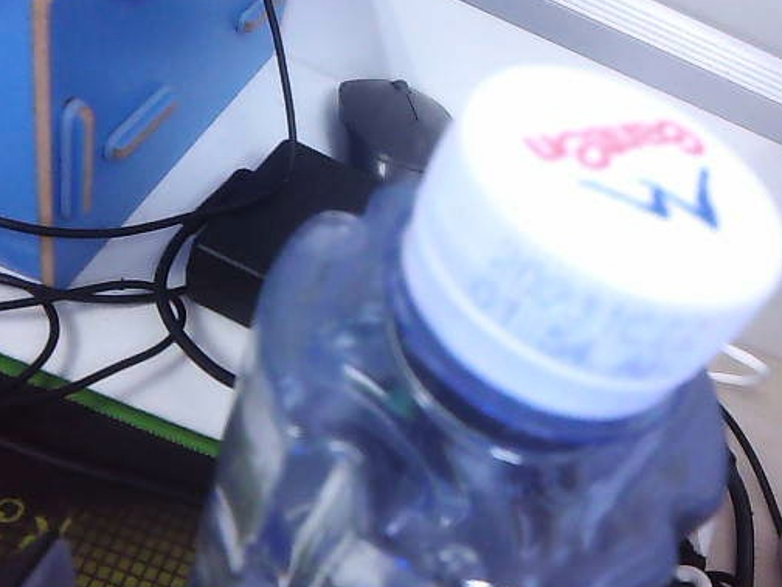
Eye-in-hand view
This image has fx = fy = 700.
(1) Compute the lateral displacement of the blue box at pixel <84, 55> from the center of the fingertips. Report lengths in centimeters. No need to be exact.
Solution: 8 centimeters to the left
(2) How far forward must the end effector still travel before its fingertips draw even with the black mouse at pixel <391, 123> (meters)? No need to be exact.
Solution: 0.26 meters
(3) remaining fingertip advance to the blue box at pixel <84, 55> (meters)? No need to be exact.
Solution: 0.13 meters
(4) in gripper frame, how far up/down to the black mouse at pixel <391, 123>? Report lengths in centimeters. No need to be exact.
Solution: 4 centimeters down
